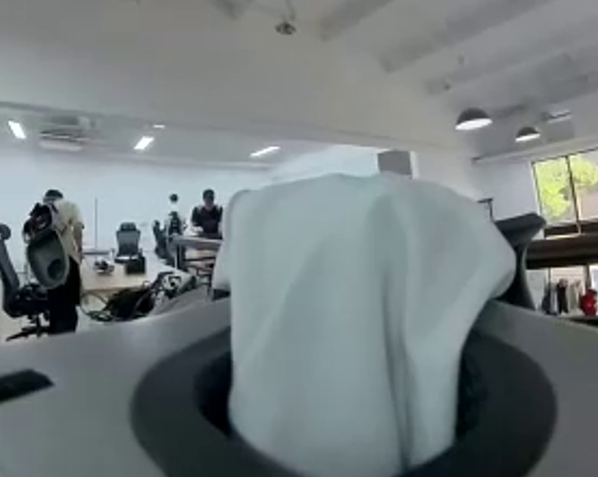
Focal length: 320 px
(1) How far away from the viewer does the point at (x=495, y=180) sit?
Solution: 688.4 cm.
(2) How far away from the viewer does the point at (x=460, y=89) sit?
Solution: 525.1 cm.
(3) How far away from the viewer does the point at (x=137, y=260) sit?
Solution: 296.2 cm.
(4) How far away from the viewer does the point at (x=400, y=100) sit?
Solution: 545.4 cm.
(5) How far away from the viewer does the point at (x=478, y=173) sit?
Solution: 711.4 cm.
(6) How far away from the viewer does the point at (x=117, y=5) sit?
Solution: 297.6 cm.
